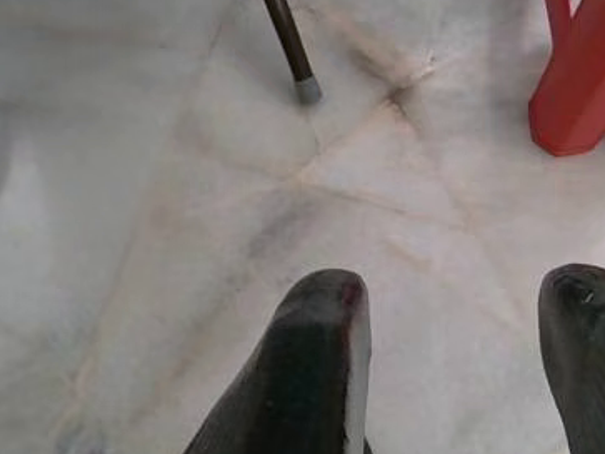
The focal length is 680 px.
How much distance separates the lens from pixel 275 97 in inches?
29.83

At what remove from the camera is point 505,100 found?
0.719m

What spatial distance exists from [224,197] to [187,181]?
0.046 metres

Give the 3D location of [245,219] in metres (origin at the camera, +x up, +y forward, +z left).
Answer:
(0.006, 0.725, 0.058)

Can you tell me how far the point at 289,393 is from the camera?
66 millimetres

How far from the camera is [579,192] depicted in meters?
0.682

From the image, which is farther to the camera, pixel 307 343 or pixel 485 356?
pixel 485 356

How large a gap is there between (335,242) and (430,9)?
289 mm

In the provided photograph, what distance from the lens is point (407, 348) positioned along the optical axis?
663 mm

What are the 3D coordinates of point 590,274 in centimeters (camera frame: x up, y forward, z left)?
(-0.7, 8.9, -4.0)

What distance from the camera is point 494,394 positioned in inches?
25.09

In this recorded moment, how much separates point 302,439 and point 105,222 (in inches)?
28.25

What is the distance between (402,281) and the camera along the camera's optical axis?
0.682 metres

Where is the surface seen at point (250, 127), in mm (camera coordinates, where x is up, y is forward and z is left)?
(107, 753, 54)

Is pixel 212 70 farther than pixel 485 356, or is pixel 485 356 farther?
pixel 212 70

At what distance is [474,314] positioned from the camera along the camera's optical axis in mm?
662

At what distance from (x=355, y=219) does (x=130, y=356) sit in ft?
0.880

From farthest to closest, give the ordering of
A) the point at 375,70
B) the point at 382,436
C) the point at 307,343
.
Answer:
the point at 375,70
the point at 382,436
the point at 307,343

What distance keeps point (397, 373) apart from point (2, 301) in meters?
0.420

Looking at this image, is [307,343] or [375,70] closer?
[307,343]

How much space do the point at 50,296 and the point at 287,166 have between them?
0.282 metres

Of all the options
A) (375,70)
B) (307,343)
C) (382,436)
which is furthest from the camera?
(375,70)

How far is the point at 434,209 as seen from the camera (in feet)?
2.290
